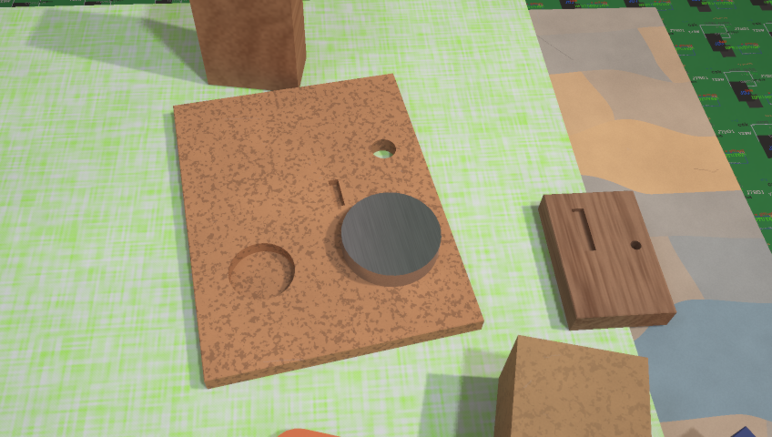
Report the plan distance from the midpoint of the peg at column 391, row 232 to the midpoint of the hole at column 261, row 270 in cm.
7.0 cm
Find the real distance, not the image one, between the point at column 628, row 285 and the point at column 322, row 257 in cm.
16.1 cm
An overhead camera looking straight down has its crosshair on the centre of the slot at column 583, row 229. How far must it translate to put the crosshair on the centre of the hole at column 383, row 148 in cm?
12.4 cm
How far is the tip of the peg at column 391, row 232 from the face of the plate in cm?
1.2 cm
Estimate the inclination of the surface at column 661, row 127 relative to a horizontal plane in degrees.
0°
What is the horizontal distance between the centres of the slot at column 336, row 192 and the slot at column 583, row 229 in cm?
13.9 cm
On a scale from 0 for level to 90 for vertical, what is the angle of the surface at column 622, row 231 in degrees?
0°
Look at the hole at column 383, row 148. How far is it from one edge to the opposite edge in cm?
1.5 cm
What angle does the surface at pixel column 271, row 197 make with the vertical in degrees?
90°
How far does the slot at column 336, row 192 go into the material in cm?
0.5 cm
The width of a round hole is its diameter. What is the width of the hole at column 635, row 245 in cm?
0.6 cm
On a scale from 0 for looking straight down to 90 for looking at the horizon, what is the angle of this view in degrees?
35°
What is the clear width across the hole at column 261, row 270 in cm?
3.5 cm
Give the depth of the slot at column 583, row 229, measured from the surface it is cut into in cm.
0.3 cm
